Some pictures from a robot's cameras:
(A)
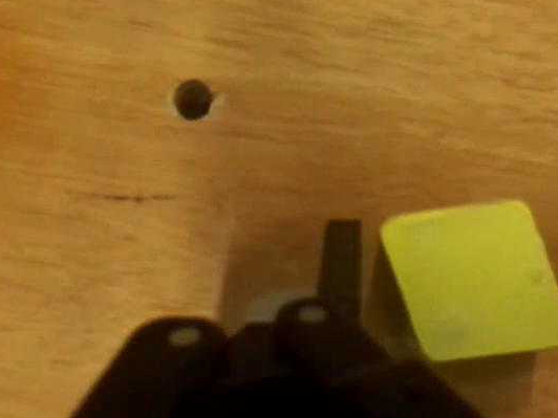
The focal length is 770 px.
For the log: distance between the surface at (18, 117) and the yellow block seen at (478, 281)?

Approx. 13.0cm

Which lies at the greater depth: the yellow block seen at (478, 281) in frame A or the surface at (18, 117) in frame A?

The surface at (18, 117) in frame A

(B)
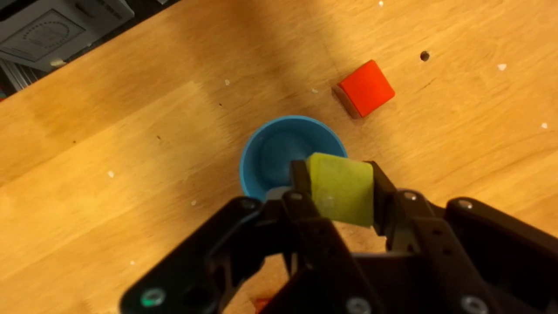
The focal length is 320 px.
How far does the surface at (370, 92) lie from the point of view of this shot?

Approx. 29.6cm

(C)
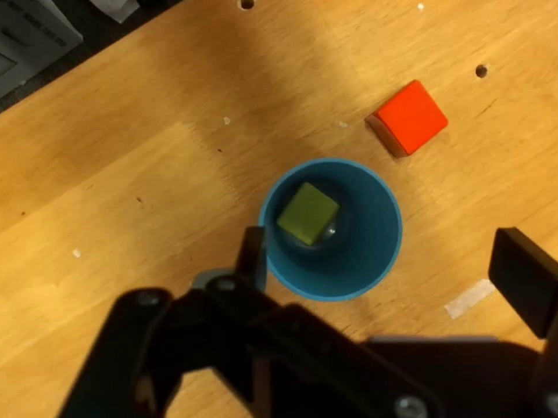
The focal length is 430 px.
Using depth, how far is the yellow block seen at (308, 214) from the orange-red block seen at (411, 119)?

Approx. 10.0cm

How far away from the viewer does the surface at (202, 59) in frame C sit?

Approx. 32.8cm

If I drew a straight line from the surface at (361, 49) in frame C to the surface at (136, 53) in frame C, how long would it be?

Approx. 17.0cm

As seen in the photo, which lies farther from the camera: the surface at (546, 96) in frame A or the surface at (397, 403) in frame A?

The surface at (546, 96) in frame A

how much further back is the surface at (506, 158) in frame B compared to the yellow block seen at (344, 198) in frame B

Approx. 18.6cm

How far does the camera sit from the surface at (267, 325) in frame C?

Approx. 9.1cm

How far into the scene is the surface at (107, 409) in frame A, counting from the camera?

Approx. 10.1cm

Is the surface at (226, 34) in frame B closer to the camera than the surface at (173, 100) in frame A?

No

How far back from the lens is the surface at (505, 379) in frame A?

Approx. 19.3cm

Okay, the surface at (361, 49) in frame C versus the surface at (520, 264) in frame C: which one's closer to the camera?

The surface at (520, 264) in frame C

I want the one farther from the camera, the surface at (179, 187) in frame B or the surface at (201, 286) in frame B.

The surface at (179, 187) in frame B

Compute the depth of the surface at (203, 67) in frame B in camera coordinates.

Approx. 32.3cm

